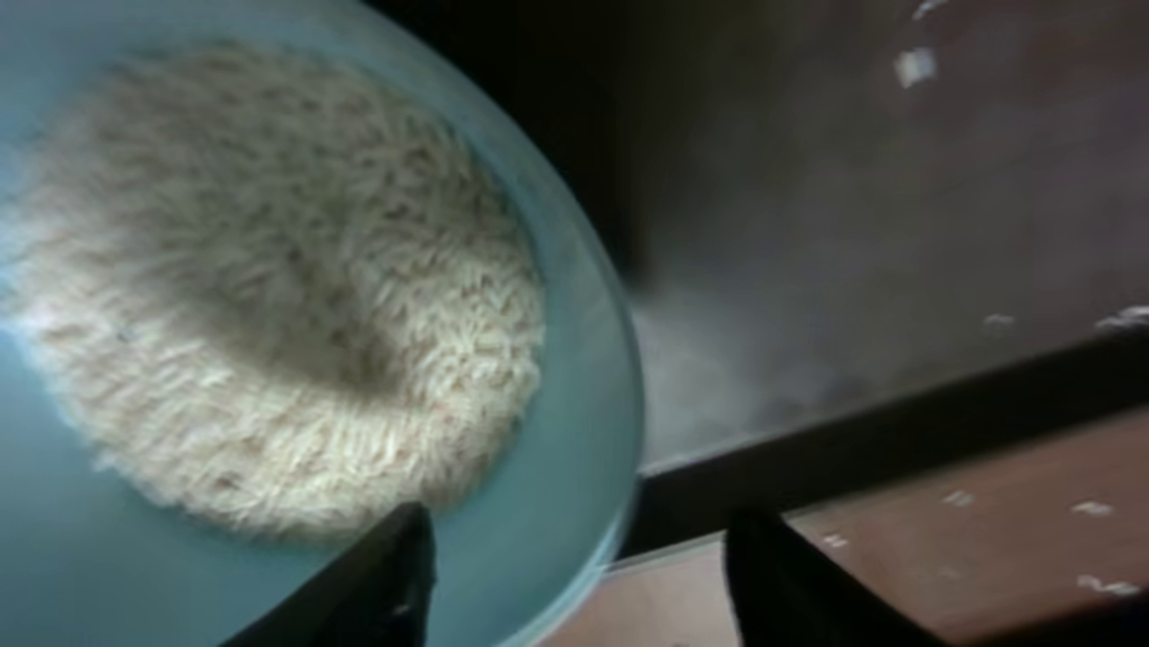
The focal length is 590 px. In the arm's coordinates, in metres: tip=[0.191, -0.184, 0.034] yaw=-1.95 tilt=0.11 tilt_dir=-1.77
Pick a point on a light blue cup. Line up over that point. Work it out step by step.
Light blue cup: pixel (126, 577)
Where the gripper would land: (572, 530)
Gap right in the picture ~ -0.081 m
Gap up in the picture ~ -0.017 m
Picture right, in the arm's axes = (cos(yaw), sin(yaw)) = (cos(-1.95), sin(-1.95)) = (-0.370, -0.929)
Picture up, in the arm's axes = (-sin(yaw), cos(yaw)) = (0.929, -0.370)
Move = gap right * picture right + gap up * picture up = -0.081 * (-0.370, -0.929) + (-0.017) * (0.929, -0.370) = (0.014, 0.082) m
Target = tip + move = (0.191, -0.184) + (0.014, 0.082) = (0.205, -0.102) m
Length of the move = sqrt(0.014**2 + 0.082**2) = 0.083 m
Lined up to begin with (within 0.02 m)? 0.083 >= 0.02, so no
